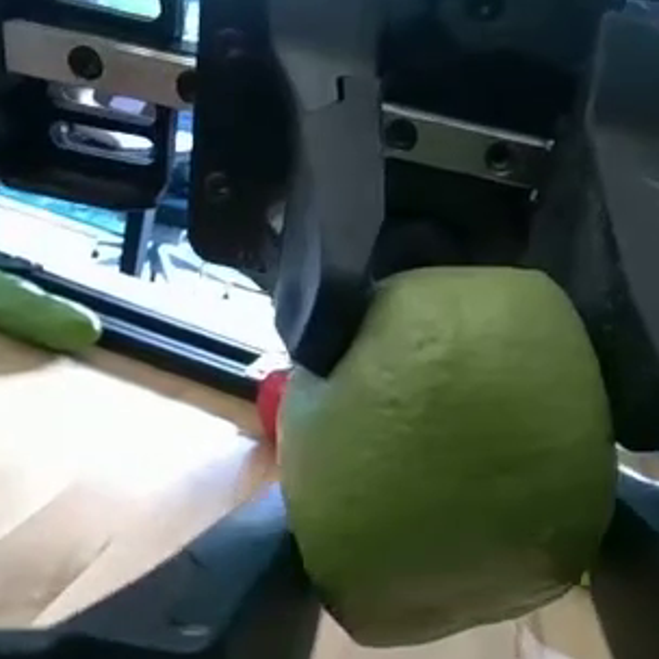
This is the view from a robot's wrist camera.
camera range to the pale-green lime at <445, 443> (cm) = 8
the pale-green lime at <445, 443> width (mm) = 38
